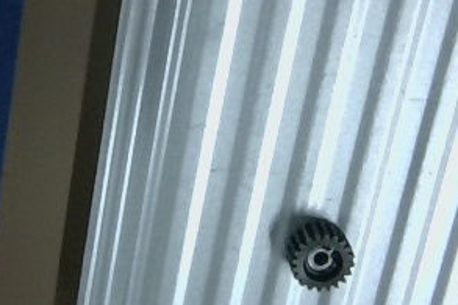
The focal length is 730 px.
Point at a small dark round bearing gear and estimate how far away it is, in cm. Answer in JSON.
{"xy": [319, 252], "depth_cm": 24.7}
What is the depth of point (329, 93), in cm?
24.0
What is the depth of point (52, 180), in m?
0.246
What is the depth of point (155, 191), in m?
0.246
